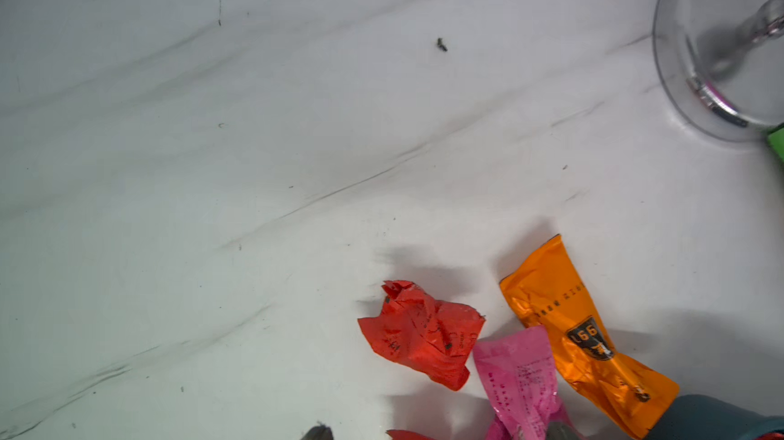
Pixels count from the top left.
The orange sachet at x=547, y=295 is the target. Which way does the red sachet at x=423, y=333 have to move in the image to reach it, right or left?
right
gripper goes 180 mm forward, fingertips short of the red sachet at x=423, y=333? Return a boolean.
False
